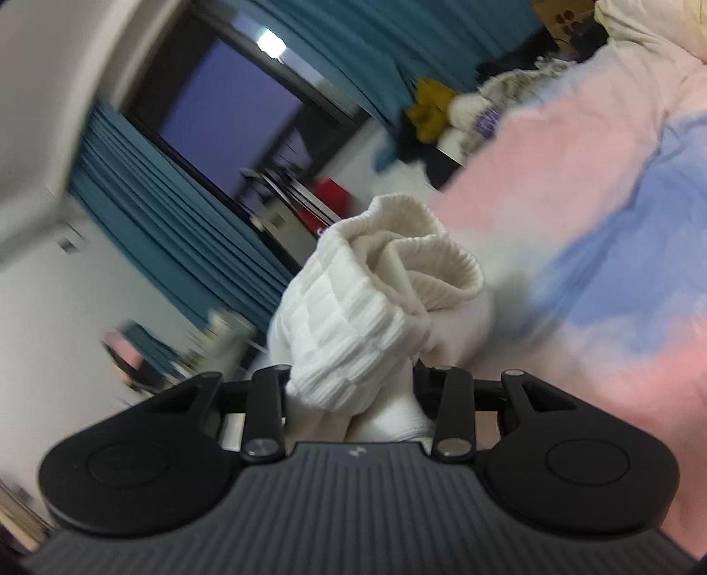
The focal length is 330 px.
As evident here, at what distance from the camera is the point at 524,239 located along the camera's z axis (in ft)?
1.174

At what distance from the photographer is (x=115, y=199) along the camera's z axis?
1.936m

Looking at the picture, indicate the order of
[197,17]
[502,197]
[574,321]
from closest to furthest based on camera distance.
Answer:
1. [574,321]
2. [502,197]
3. [197,17]

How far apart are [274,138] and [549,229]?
6.283 ft

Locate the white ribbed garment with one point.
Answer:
[354,318]

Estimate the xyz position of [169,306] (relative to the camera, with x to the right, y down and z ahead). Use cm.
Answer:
(-148.5, 21.6, 226.4)

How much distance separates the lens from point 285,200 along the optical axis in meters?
1.511

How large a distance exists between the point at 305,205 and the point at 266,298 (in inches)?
33.70

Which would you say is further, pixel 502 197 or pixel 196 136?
pixel 196 136

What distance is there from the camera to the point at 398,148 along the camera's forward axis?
4.251 feet

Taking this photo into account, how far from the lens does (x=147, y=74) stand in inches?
64.72

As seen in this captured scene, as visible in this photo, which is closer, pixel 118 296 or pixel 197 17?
pixel 197 17

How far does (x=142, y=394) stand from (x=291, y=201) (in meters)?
1.523

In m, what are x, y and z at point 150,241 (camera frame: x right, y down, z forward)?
(-1.553, -0.278, 2.090)

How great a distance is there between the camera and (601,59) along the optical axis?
1.190 feet

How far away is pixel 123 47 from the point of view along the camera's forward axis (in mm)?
1344

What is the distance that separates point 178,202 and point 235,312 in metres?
0.849

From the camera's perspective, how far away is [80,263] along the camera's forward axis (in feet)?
5.878
